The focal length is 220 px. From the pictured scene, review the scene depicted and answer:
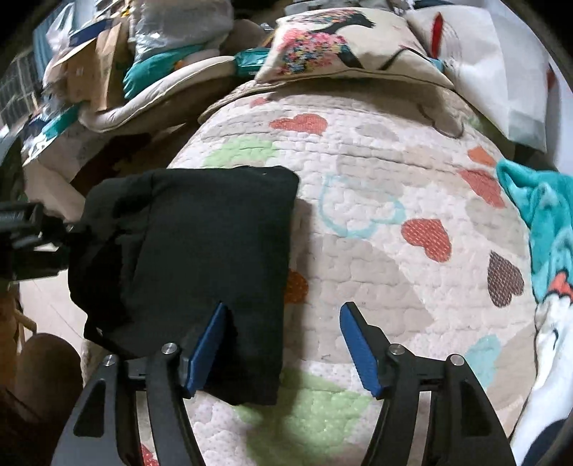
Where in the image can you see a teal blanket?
[548, 222]

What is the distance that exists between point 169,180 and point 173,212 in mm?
33

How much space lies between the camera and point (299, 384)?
0.435 ft

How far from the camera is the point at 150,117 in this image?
0.43 m

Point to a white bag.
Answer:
[501, 71]

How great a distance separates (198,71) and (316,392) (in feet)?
1.96

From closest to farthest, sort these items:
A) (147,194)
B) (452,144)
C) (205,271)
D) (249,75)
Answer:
1. (205,271)
2. (147,194)
3. (452,144)
4. (249,75)

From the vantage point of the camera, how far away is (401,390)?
0.05 meters

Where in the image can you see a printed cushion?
(333, 46)

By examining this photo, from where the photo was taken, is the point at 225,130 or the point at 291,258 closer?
the point at 291,258

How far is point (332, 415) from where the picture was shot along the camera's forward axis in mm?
117

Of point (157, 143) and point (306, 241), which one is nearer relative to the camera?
point (306, 241)

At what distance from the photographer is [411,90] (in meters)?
0.33

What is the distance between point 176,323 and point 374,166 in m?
0.28

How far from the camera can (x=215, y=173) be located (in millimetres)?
168

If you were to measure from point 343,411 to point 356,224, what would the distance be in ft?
0.55

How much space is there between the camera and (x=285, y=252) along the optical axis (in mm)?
148

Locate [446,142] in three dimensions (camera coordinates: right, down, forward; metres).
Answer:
(0.298, -0.190, 0.286)

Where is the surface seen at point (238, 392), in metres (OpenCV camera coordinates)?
(-0.025, 0.081, 0.103)

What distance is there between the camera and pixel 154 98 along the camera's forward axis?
38.7 centimetres

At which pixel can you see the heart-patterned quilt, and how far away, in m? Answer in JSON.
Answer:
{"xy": [376, 200], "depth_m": 0.226}

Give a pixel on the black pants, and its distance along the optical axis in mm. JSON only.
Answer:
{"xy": [200, 258], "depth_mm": 135}

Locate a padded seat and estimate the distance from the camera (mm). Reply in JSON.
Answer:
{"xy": [150, 96], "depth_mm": 384}
